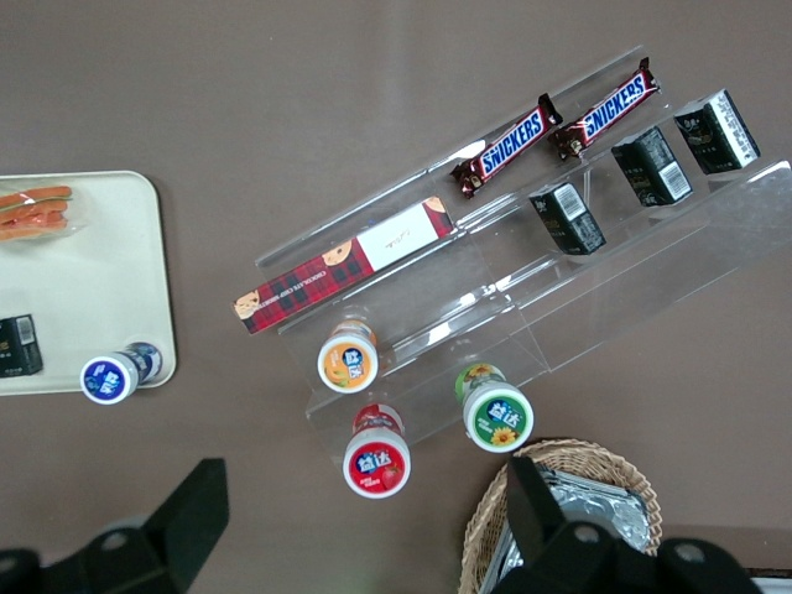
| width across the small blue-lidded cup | 4.9 cm |
